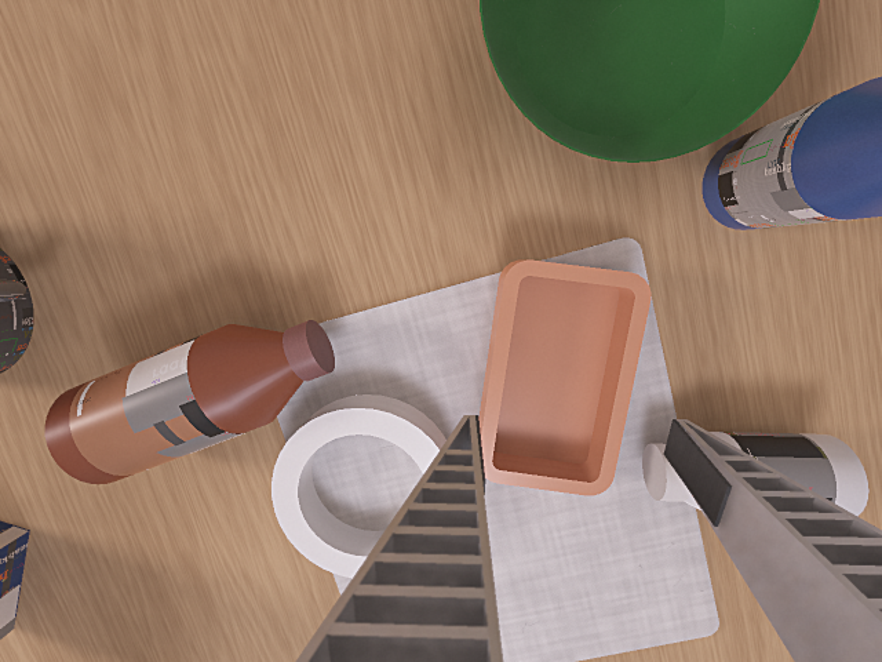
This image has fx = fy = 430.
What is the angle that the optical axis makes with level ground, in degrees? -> About 80 degrees
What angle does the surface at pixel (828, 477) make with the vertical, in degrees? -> About 65 degrees
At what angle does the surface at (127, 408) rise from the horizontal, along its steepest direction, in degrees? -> About 16 degrees
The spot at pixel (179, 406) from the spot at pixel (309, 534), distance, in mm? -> About 107 mm
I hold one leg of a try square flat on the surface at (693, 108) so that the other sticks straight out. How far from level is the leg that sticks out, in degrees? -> About 38 degrees
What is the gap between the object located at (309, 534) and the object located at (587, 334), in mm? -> About 16 mm
